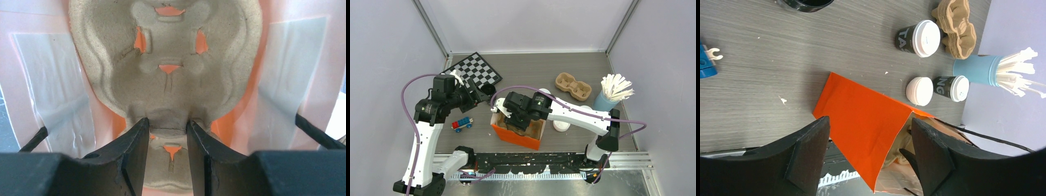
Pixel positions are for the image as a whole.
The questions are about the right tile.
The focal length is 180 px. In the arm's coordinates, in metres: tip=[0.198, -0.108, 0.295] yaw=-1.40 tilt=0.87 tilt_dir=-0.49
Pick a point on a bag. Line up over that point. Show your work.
Bag: pixel (867, 118)
Going straight down, the gripper lands at: (792, 83)
Gap right in the image ≈ 0.059 m
Gap up in the image ≈ -0.036 m
Image right, in the arm's axes = (cos(yaw), sin(yaw)) = (cos(-1.40), sin(-1.40)) = (0.170, -0.985)
Image up, in the arm's axes = (-sin(yaw), cos(yaw)) = (0.985, 0.170)
Move = gap right × image right + gap up × image up = 0.059 × (0.170, -0.985) + (-0.036) × (0.985, 0.170) = (-0.025, -0.064) m
New position = tip + move = (0.198, -0.108) + (-0.025, -0.064) = (0.173, -0.172) m
Length of the move = √((-0.025)² + (-0.064)²) = 0.069 m
Lined up already (within 0.02 m)? 0.069 ≥ 0.02, so no
